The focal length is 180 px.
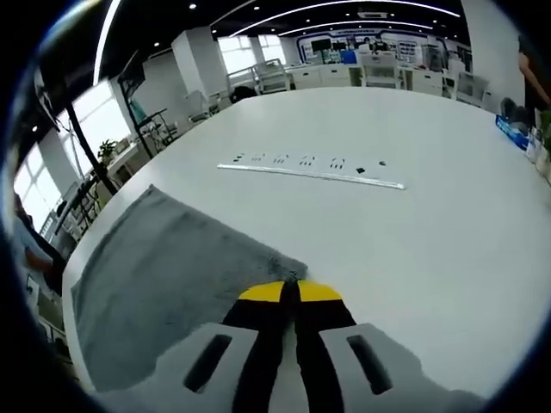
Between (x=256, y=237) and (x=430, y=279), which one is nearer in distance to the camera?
(x=430, y=279)

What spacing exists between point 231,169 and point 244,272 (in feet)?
0.616

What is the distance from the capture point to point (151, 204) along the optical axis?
269 millimetres

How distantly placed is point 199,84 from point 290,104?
3890 millimetres

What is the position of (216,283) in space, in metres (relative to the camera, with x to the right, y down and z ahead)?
(-0.058, 0.071, 0.135)

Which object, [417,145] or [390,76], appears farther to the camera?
[390,76]

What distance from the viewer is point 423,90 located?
4.549 feet

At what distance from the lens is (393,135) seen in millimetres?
250

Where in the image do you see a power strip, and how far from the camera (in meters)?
[310, 169], 0.227 meters

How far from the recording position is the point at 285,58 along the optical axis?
16.345ft

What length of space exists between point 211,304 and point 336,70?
2520 millimetres

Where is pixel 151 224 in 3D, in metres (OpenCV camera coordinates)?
(-0.206, 0.038, 0.223)

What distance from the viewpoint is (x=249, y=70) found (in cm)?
227.4

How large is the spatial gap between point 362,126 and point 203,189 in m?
0.295

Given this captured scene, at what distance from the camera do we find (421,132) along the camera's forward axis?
24.2 cm

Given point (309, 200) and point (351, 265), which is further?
point (309, 200)

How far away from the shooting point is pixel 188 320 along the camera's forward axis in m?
0.110

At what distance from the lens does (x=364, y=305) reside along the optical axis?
3.94 inches
